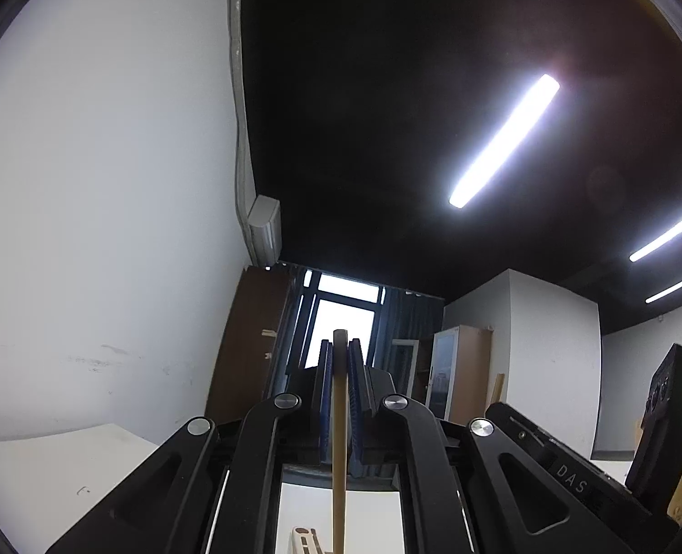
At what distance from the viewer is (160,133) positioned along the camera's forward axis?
0.74 metres

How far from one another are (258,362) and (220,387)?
38.1 centimetres

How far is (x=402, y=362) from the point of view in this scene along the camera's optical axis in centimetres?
306.1

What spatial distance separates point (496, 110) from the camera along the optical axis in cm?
120.2

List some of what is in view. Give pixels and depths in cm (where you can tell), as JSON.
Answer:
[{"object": "cream slotted rack", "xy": [305, 548]}, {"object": "thin wooden stick", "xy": [339, 435]}, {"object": "white wall", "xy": [107, 208], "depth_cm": 60.5}]

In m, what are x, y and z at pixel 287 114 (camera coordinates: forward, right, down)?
(1.533, -0.335, -1.029)

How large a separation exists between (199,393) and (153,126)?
1722 millimetres

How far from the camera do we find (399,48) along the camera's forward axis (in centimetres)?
103.1

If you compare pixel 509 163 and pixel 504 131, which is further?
pixel 509 163

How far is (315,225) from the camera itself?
259.4cm

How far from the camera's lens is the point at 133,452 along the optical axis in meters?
0.48

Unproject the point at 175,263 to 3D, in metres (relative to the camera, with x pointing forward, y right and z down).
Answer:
(1.154, -0.778, -0.069)

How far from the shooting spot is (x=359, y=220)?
2.43 meters

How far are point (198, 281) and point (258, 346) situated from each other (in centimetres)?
85.1

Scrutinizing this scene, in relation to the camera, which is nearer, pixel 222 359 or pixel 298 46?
pixel 298 46

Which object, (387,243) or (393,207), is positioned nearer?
(393,207)

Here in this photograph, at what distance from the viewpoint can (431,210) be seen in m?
2.13

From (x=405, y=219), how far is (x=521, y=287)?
1286 mm
